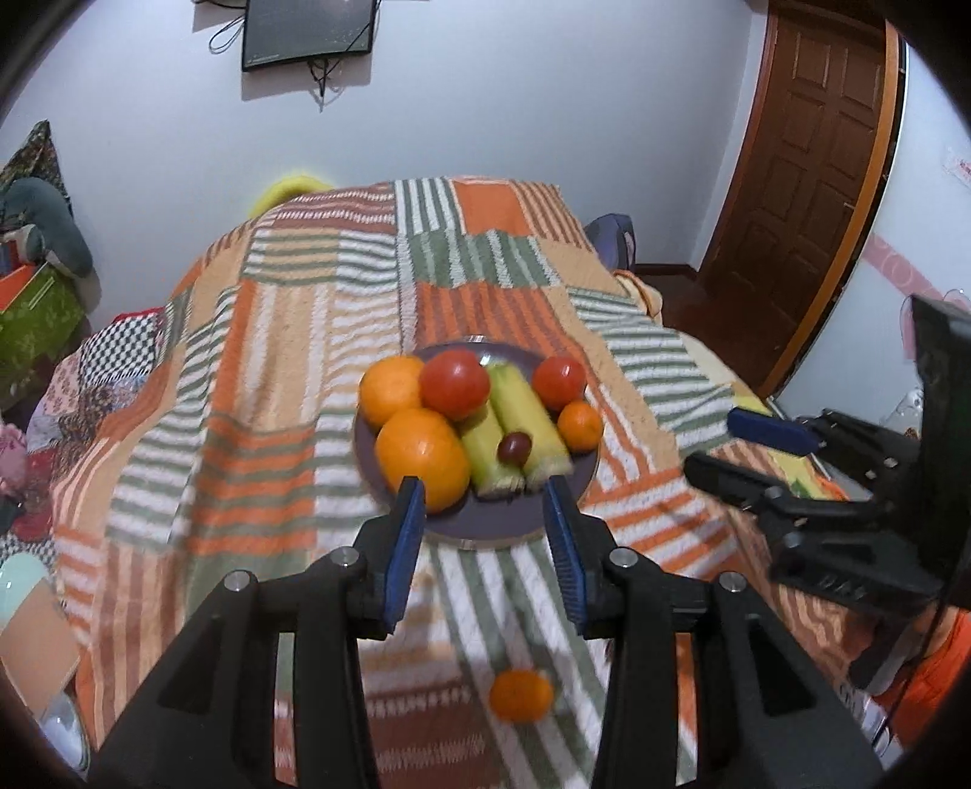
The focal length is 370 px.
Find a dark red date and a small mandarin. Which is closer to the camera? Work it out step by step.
Dark red date: pixel (514, 448), depth ~ 24.3 cm
Small mandarin: pixel (580, 426), depth ~ 26.7 cm
Compare the depths: 24.3 < 26.7
Closer to the camera: dark red date
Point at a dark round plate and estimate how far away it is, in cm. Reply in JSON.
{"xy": [486, 522], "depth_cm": 24.2}
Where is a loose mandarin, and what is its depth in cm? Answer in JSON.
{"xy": [522, 695], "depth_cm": 14.6}
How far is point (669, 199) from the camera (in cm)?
159.8
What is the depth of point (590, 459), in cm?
27.6
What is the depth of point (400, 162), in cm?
107.5
